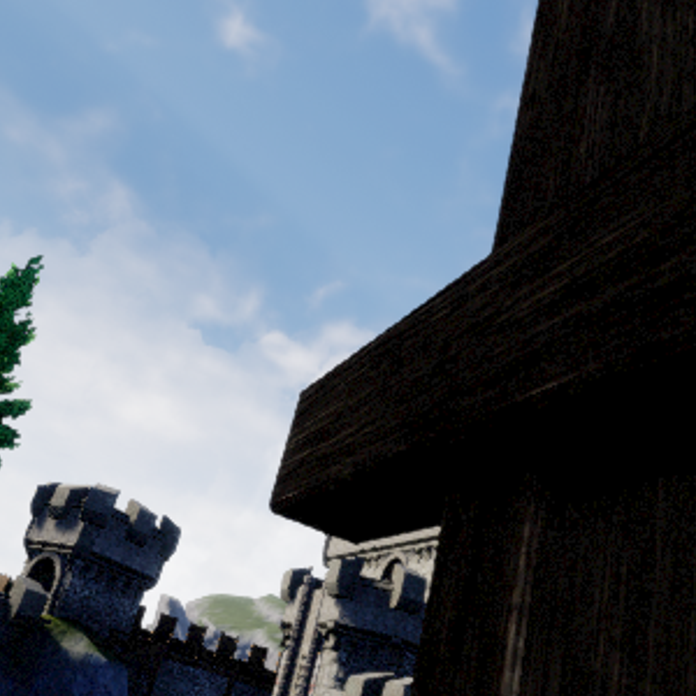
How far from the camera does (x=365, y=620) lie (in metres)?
37.3

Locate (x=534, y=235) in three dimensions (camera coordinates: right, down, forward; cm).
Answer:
(27, -16, 115)

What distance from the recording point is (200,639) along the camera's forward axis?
43.0 meters

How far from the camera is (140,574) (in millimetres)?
39642

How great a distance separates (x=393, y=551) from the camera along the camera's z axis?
146ft

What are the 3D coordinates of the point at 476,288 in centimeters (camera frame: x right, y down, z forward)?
(20, -9, 125)

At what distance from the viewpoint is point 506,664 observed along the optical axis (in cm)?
103

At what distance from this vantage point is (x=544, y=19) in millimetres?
1915

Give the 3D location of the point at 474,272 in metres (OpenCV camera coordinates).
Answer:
(0.20, -0.12, 1.28)

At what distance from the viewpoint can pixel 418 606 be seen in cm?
3713

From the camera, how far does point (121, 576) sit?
1542 inches

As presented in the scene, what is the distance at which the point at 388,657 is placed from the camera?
119 ft
